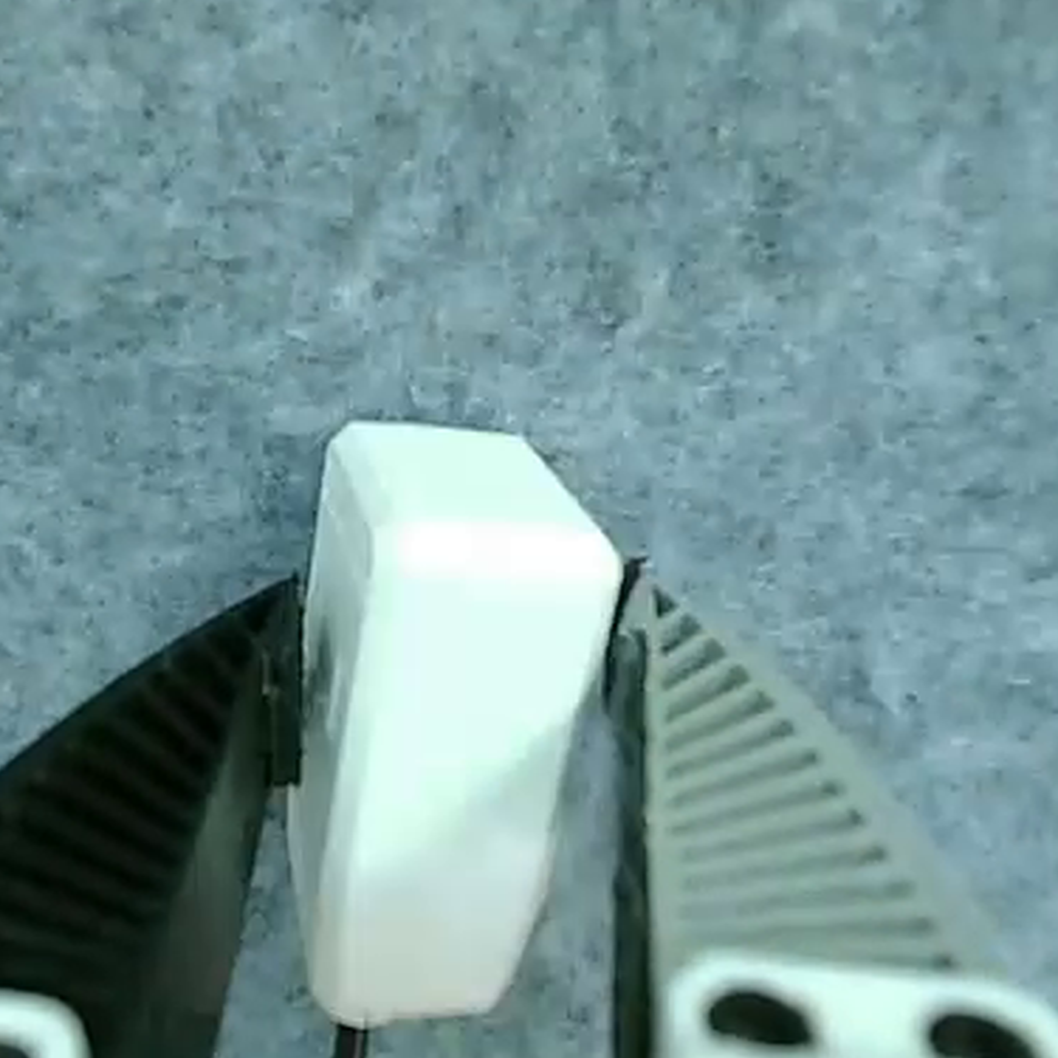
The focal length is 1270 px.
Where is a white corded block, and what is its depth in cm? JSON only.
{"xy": [466, 582], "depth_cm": 10.2}
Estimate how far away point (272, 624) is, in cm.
11.8
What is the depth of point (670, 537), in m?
0.13
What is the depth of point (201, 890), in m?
0.10
